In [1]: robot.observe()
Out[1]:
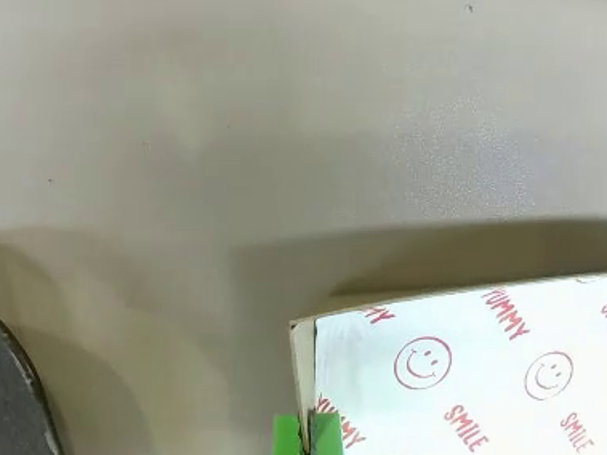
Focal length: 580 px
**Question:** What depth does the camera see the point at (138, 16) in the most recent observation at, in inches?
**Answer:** 5.8 inches.

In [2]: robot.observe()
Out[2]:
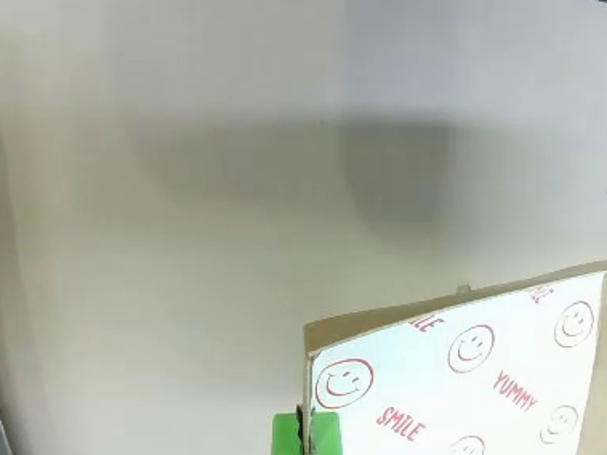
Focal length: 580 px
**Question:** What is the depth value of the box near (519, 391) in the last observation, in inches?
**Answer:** 6.6 inches.

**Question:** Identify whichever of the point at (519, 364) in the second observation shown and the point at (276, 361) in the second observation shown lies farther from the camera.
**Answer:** The point at (276, 361) in the second observation shown.

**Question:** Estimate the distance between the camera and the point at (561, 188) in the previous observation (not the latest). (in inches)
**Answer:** 6.7 inches.

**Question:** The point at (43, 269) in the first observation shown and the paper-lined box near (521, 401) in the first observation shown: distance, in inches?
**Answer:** 6.3 inches.

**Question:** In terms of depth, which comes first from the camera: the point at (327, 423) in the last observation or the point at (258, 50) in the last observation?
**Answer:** The point at (327, 423) in the last observation.

